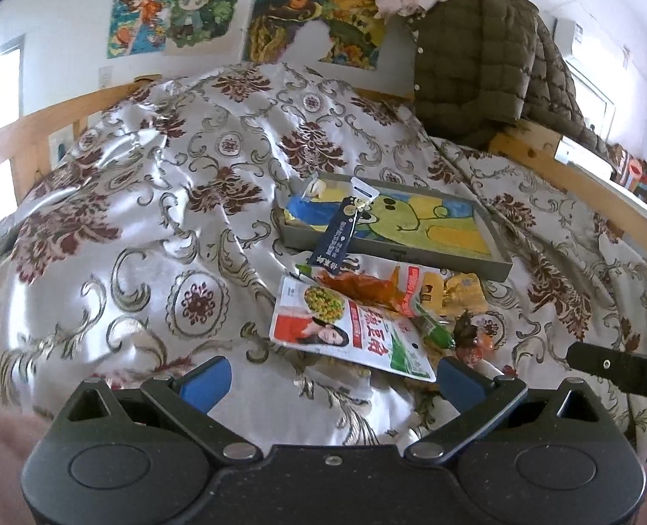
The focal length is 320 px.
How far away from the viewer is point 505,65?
0.662m

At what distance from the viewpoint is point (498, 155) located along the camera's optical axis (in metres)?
0.786

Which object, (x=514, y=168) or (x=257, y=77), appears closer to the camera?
(x=514, y=168)

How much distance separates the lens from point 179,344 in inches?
10.38

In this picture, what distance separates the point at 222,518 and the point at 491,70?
1.020 meters

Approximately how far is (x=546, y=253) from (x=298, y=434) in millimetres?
546

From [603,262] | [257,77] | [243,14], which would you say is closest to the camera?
[603,262]

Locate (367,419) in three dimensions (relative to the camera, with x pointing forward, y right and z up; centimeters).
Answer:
(23.2, 3.5, -12.5)

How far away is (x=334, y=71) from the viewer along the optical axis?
3.573 ft

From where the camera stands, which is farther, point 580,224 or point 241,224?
point 580,224

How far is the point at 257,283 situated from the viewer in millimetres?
322

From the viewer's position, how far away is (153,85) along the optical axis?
0.722 meters

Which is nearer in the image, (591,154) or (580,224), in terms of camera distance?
(580,224)

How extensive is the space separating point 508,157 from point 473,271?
538mm

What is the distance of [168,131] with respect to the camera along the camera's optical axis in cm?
61.6

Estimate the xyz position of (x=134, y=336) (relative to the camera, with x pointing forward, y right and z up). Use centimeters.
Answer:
(25.2, -17.5, -6.5)

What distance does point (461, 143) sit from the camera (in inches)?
34.82

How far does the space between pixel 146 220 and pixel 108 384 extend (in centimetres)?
24.6

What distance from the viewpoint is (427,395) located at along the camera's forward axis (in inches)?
10.94

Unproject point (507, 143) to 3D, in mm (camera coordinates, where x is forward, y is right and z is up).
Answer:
(753, 517, 349)

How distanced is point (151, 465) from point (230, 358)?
0.672 ft

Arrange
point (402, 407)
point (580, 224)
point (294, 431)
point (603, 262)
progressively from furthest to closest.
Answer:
point (580, 224), point (603, 262), point (402, 407), point (294, 431)

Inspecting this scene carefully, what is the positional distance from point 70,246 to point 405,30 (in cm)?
134.7
